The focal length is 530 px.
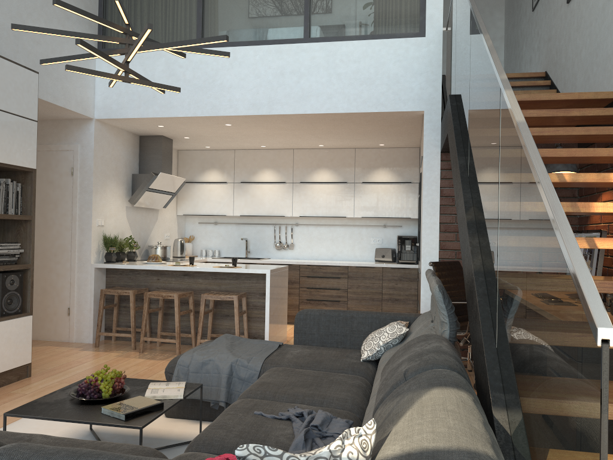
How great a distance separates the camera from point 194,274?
18.6ft

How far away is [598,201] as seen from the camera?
4.23 meters

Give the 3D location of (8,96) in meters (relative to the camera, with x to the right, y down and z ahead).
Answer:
(-2.25, -1.01, 4.01)

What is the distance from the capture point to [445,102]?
545cm

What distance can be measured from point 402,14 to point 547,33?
6.43 ft

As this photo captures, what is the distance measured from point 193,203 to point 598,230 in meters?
5.40

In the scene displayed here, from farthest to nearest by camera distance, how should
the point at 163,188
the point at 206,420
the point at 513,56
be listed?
the point at 513,56 → the point at 163,188 → the point at 206,420

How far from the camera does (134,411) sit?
96.3 inches

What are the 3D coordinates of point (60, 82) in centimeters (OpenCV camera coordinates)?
(-238, -142, 513)

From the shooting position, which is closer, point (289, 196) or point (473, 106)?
point (473, 106)

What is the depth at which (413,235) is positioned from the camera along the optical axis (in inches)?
276

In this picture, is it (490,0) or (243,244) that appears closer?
(243,244)

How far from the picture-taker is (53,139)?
5779 millimetres

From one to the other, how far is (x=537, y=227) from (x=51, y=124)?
5.72m

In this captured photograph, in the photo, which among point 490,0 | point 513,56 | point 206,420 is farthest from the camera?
point 490,0

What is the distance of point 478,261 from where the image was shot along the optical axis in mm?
2284

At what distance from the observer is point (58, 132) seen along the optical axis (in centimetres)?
577

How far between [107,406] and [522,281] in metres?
1.99

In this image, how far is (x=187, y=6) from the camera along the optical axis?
5.55m

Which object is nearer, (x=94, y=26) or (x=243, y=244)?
(x=94, y=26)

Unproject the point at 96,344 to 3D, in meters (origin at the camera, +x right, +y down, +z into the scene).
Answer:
(-2.16, 1.18, 5.47)

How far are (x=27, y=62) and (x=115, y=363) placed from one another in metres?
2.79

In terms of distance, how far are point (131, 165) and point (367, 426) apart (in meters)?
5.74
